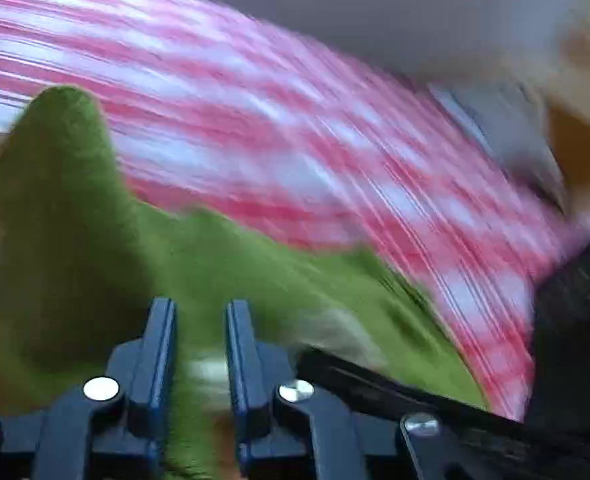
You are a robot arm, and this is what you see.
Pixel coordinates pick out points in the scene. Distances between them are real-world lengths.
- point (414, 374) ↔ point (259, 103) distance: 434 mm
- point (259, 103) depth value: 568 mm
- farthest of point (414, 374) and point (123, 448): point (414, 374)
